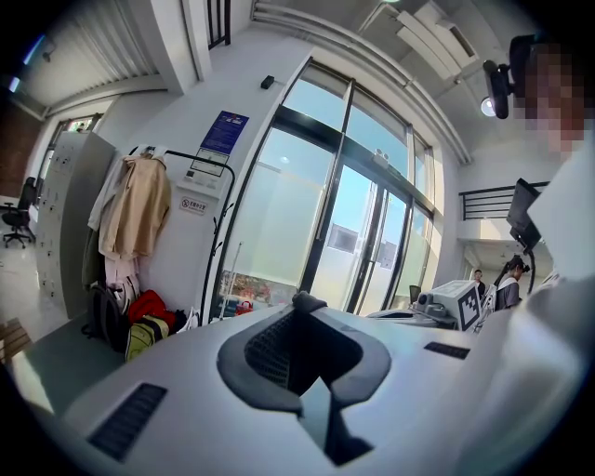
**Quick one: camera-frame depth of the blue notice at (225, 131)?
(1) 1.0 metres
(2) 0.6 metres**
1

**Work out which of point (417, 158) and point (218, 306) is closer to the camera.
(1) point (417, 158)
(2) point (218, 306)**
2

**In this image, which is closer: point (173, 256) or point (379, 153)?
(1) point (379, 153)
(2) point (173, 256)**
2

